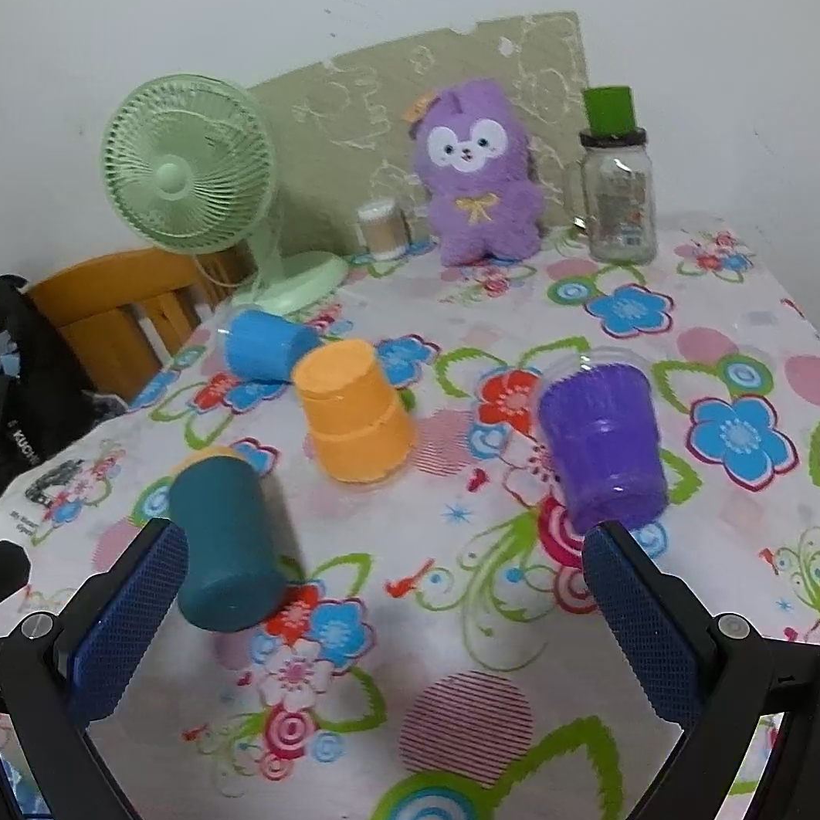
Query: Which vertical line of a 3x3 composition grid lies farther from the green fan: left or right?
[A] left
[B] right
Result: [B]
Query: If the green fan and the purple cup at x=600, y=425 swapped places, which one would move leftward in the picture, the green fan or the purple cup at x=600, y=425?
[A] the purple cup
[B] the green fan
Result: [A]
Query: Of the two sideways gaps around the purple cup at x=600, y=425, is the gap to the left border the smaller one?
[A] yes
[B] no
Result: [B]
Query: Is it wrong to say that the orange cup at x=359, y=421 sits left of the blue cup at x=235, y=586 from the camera's point of view?
[A] yes
[B] no
Result: [A]
Query: After rotating the photo 90 degrees clockwise, is the orange cup at x=359, y=421 higher or lower than the blue cup at x=235, y=586?
[A] lower
[B] higher
Result: [A]
